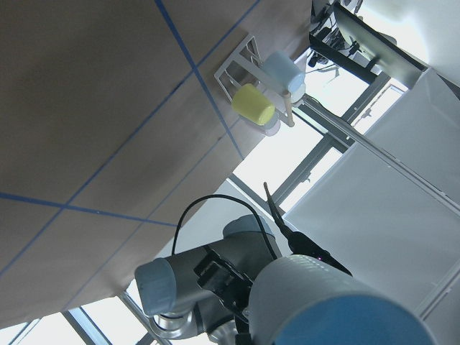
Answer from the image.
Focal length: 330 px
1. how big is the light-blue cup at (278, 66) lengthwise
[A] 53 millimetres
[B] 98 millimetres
B
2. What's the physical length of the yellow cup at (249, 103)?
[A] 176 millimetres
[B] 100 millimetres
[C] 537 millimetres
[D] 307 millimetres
B
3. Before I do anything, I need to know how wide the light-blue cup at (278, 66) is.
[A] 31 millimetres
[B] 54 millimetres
B
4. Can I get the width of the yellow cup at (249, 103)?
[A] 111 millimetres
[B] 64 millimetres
B
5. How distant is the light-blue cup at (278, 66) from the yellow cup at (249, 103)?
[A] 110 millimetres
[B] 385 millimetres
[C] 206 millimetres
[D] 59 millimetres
A
